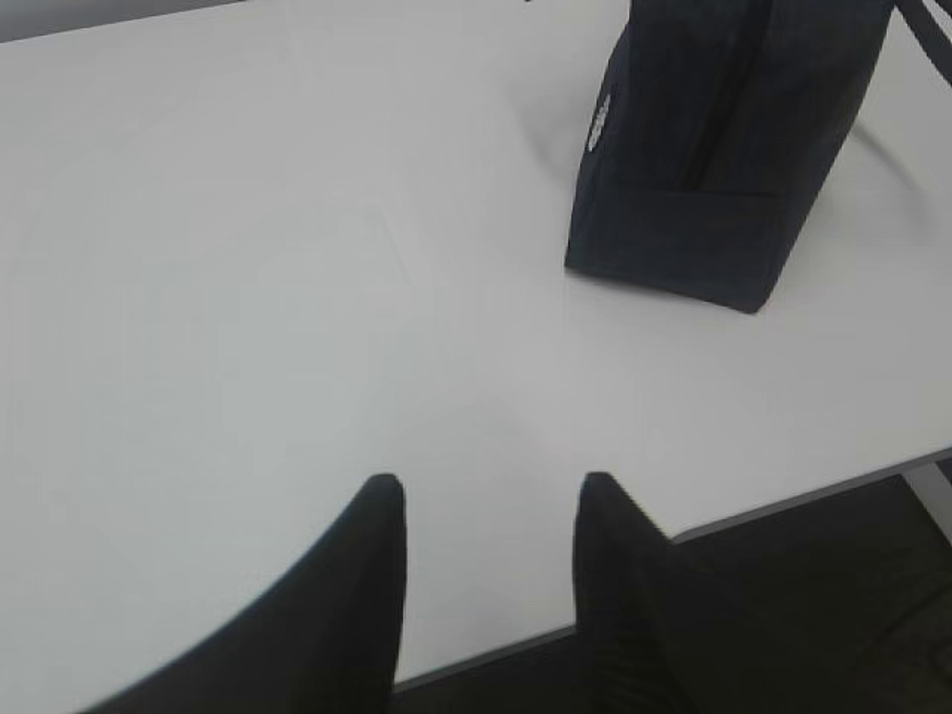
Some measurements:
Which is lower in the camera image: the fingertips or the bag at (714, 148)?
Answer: the fingertips
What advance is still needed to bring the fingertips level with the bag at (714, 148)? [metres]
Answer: 0.251
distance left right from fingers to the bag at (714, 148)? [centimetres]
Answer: 10.6 right
